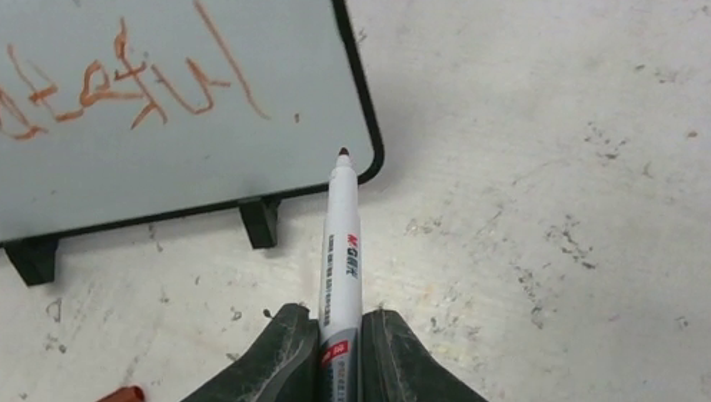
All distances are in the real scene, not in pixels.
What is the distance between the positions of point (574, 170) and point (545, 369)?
103mm

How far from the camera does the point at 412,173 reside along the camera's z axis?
1.129 feet

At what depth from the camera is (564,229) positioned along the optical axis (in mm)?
315

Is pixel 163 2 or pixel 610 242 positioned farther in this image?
pixel 610 242

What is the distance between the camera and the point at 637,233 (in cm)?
30.6

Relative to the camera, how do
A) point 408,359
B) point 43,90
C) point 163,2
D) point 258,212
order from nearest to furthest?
point 408,359 → point 163,2 → point 43,90 → point 258,212

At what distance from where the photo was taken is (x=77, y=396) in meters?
0.343

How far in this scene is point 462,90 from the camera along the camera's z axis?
0.354 metres

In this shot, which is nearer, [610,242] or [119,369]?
[610,242]

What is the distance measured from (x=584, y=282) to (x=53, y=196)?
281 mm

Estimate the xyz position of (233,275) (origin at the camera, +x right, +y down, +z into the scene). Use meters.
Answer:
(-0.068, 0.042, 0.347)

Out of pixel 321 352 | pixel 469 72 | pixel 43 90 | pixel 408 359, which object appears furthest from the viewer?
pixel 469 72

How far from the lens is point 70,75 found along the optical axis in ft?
0.935

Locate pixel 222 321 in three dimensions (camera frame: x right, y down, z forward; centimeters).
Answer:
(-7.3, 6.6, 33.9)

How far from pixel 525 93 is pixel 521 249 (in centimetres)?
8.9

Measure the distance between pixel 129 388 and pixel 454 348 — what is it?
0.177 meters

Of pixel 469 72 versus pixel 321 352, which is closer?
pixel 321 352

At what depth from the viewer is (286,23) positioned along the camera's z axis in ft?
0.873

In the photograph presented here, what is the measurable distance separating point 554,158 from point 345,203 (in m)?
0.194

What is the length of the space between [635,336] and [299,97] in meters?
0.194

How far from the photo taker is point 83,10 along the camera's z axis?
0.265 m

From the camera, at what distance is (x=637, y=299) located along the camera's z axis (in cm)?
29.6

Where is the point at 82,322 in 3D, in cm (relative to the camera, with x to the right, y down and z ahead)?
(-16.0, 7.1, 35.8)
